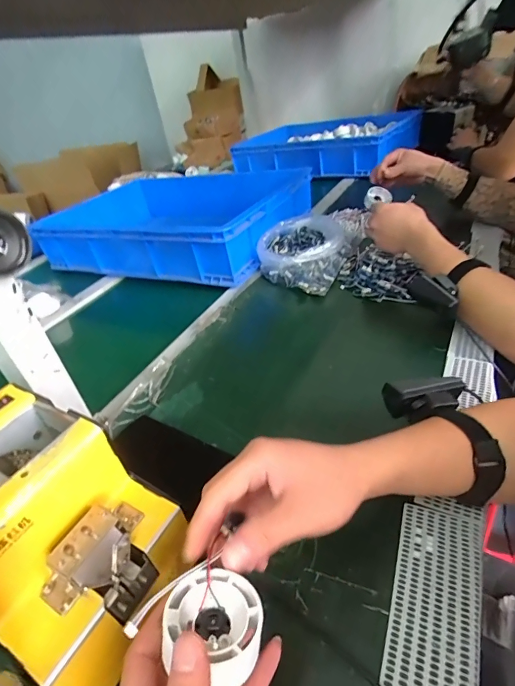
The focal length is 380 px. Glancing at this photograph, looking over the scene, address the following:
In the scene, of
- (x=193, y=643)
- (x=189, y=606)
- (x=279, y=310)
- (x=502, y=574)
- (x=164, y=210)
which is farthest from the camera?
(x=164, y=210)

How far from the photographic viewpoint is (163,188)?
1.148 m

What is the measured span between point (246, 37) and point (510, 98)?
51.91 inches

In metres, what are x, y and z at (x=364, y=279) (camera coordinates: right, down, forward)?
(0.190, -0.113, 0.670)

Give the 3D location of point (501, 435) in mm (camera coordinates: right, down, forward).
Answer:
(200, 76, 311)

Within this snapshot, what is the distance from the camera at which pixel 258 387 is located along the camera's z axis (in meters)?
0.536

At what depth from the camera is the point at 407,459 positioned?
0.291m

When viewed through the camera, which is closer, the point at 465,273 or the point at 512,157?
the point at 465,273

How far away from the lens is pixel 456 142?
47.65 inches

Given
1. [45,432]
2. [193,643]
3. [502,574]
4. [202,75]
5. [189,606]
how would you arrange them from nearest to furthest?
[193,643]
[189,606]
[45,432]
[502,574]
[202,75]

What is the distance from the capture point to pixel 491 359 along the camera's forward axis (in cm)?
47.9

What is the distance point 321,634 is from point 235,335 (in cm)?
42.0

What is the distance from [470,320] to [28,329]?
0.521 m

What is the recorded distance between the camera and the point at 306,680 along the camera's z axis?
10.23 inches

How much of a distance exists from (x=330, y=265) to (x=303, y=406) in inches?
12.20

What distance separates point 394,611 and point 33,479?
0.273 metres

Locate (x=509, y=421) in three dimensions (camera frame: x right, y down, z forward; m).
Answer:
(0.214, 0.067, 0.322)

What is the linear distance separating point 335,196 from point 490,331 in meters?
0.885

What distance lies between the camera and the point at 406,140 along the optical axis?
1.223m

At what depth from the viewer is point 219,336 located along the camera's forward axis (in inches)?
24.09

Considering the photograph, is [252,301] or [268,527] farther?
[252,301]

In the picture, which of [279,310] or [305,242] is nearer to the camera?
[279,310]

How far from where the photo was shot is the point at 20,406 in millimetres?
317
